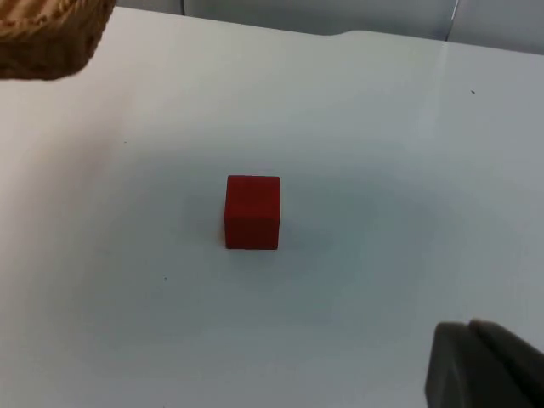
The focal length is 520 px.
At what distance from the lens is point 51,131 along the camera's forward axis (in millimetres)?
586

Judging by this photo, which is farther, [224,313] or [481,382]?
[224,313]

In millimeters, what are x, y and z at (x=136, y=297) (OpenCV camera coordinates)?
(-114, 67, 442)

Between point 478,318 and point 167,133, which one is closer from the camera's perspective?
point 478,318

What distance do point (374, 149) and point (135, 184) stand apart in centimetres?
26.4

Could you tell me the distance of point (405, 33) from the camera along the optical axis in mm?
796

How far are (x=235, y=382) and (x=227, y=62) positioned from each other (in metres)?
0.45

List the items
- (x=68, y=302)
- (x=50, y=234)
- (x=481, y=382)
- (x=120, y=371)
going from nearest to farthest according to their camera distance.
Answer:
(x=481, y=382), (x=120, y=371), (x=68, y=302), (x=50, y=234)

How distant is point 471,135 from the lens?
604 mm

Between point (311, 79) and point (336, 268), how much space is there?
305 millimetres

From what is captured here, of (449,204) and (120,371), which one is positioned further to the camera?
(449,204)

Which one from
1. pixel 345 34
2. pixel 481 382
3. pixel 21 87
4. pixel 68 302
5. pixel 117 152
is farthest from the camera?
pixel 345 34

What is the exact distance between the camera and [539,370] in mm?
96

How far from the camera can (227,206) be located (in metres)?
0.45

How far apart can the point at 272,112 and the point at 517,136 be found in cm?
28.5

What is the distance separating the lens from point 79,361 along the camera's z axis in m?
0.40

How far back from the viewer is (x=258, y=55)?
0.71m

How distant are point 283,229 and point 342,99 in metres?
0.23

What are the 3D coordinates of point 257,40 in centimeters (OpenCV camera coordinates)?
(-1.8, -25.3, 73.5)

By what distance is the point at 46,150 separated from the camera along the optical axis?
564 millimetres

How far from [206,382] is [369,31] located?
22.56 inches

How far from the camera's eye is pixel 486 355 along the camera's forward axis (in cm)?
10.1

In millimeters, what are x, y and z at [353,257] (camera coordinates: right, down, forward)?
(76, 35, 478)
